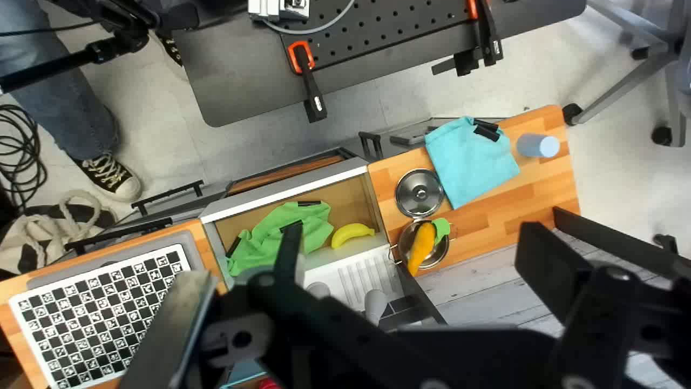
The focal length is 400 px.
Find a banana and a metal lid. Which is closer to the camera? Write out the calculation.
Banana: at (351, 235), depth ~ 84.6 cm
Metal lid: at (420, 193), depth ~ 76.1 cm
Comparison: 76.1 < 84.6
Closer to the camera: metal lid
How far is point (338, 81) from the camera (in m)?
0.693
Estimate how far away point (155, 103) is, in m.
1.256
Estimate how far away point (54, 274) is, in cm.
72.6
